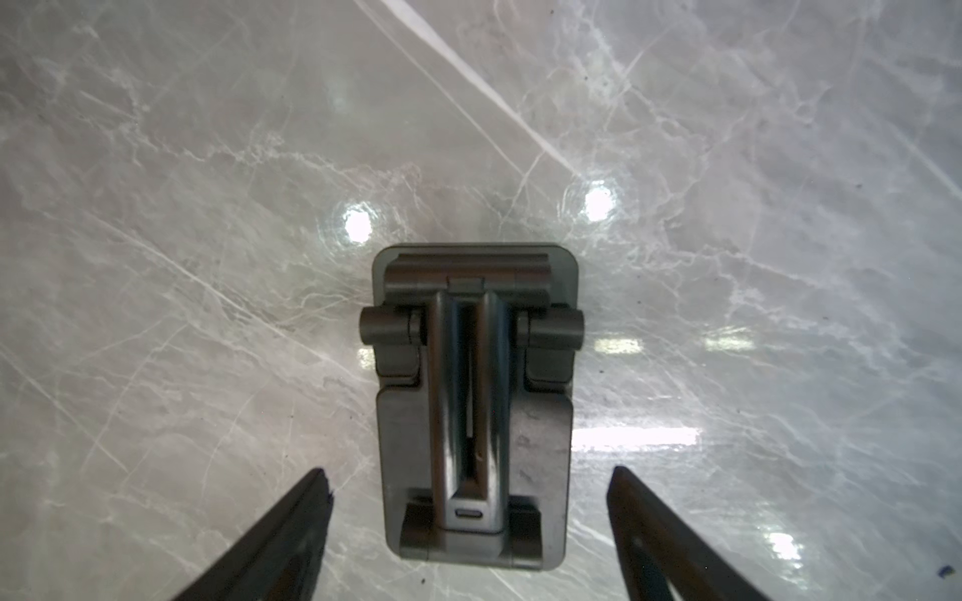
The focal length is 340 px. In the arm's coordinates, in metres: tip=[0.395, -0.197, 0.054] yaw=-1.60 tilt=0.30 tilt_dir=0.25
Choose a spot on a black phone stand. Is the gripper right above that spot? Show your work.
Black phone stand: at (470, 405)
Where the gripper would land: (472, 468)
Gap right in the picture ≈ 0.000 m
Gap up in the picture ≈ 0.016 m
Picture right, in the arm's axes = (cos(yaw), sin(yaw)) = (cos(-1.60), sin(-1.60)) = (-0.029, -1.000)
Picture up, in the arm's axes = (-sin(yaw), cos(yaw)) = (1.000, -0.029)
Move = gap right · picture right + gap up · picture up = 0.000 · (-0.029, -1.000) + 0.016 · (1.000, -0.029) = (0.016, 0.000) m
Target = tip + move = (0.395, -0.197) + (0.016, 0.000) = (0.411, -0.197) m
Length of the move = √(0.016² + 0.000²) = 0.016 m
Lined up (within 0.02 m)? 0.016 < 0.02, so yes
